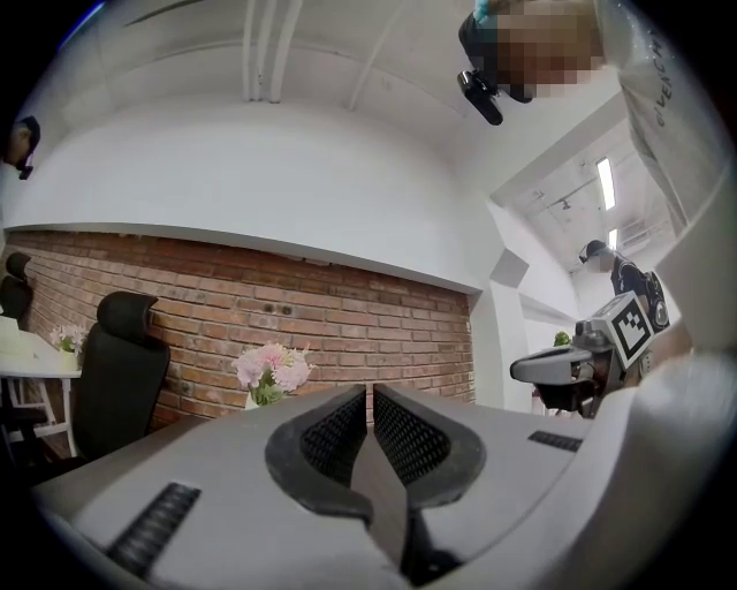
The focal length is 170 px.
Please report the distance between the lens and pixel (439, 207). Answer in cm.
roughly 110.5 centimeters
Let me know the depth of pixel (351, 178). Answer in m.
roughly 0.861 meters
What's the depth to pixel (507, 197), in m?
roughly 1.073 meters
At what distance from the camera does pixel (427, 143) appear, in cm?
roughly 151.7 centimeters
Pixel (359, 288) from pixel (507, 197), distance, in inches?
roughly 55.2 inches
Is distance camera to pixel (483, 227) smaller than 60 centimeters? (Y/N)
N
